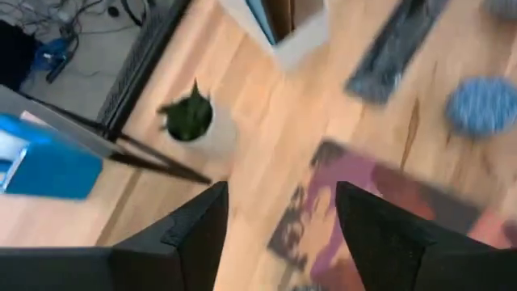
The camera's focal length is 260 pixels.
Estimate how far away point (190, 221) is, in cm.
6.9
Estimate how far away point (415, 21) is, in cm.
35.8
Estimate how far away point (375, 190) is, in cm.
29.2
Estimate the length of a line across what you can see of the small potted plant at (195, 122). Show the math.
True span ≈ 10.3 cm
Endpoints: (174, 101), (228, 153)
Span in the image = sqrt((228 - 174)^2 + (153 - 101)^2) = 75 px
